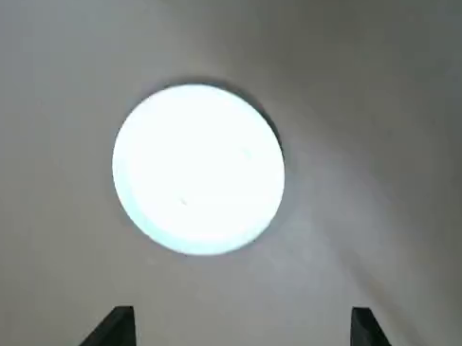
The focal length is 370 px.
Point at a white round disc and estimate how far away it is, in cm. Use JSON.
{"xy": [198, 159], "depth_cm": 40.3}
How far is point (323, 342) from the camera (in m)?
0.469
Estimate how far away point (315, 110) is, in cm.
38.8
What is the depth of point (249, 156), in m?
0.400
